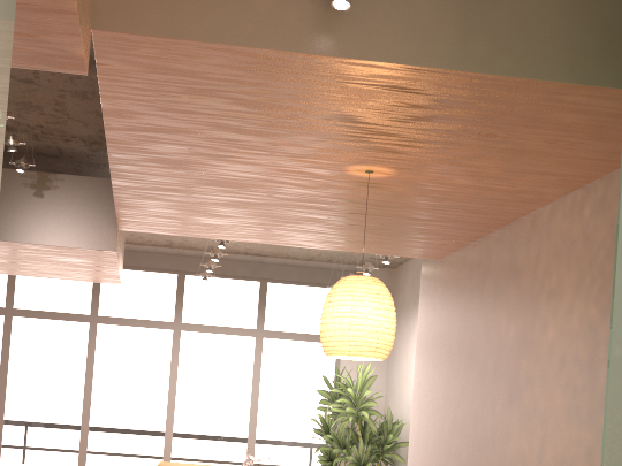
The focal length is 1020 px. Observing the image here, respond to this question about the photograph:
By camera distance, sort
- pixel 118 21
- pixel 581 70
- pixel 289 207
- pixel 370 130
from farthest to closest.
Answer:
1. pixel 289 207
2. pixel 370 130
3. pixel 581 70
4. pixel 118 21

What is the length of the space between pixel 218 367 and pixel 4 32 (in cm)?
1069

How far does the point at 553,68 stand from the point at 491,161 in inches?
48.3

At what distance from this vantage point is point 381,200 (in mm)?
6409

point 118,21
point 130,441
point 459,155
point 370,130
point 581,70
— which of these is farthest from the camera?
point 130,441

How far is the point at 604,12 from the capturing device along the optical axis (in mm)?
4245

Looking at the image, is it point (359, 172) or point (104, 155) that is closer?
point (359, 172)

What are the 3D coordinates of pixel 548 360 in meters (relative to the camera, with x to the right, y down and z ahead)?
(1.36, 0.73, 5.87)

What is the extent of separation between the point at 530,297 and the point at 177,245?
6686 millimetres

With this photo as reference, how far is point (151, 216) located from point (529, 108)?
11.8 feet

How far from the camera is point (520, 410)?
20.4 feet

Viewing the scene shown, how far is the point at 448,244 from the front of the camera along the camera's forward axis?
7.71 meters

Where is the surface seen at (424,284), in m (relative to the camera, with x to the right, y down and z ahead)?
(0.96, 0.44, 8.71)

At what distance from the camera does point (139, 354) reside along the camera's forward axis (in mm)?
12214

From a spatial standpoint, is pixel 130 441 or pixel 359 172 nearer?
pixel 359 172

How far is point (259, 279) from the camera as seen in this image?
12.6 metres

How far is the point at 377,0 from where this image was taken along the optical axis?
13.4ft

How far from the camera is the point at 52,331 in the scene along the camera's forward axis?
12086 mm

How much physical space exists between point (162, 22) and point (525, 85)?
4.75 feet

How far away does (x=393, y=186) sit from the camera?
19.8ft

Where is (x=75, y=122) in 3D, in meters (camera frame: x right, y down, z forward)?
(-1.68, -0.78, 7.34)

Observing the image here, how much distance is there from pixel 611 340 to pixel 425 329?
561 cm

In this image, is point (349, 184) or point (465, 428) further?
point (465, 428)
